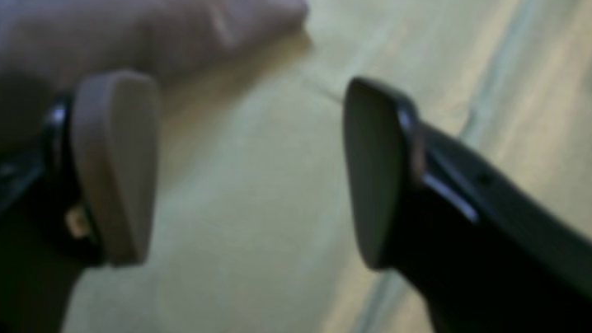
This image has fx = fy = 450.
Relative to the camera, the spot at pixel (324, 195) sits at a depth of 0.22 metres.
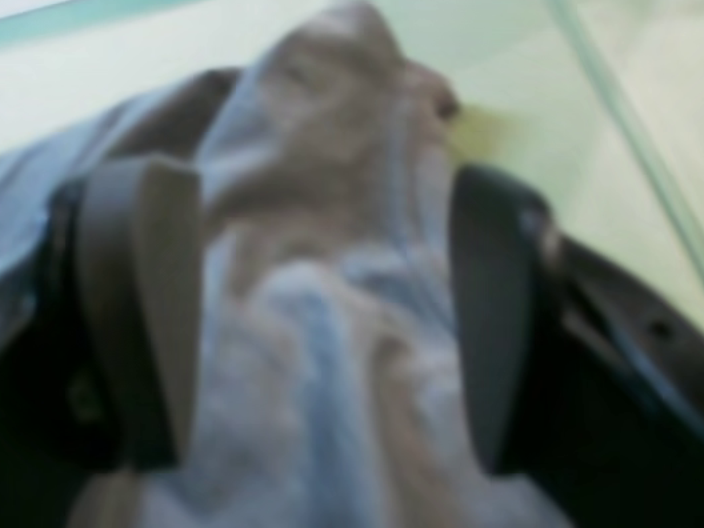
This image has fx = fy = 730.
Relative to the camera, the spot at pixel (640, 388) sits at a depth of 0.07 metres.
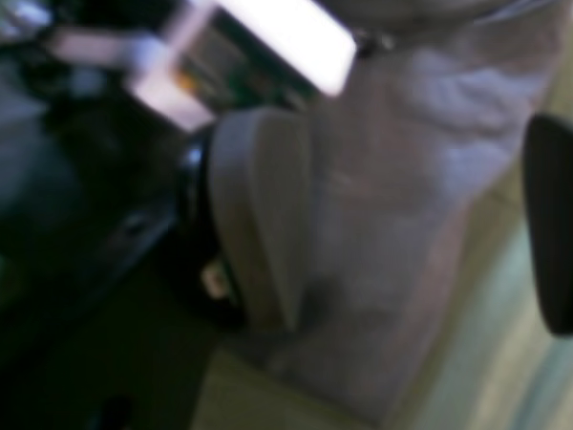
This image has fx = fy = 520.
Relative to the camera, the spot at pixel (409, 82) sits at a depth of 0.22 metres.
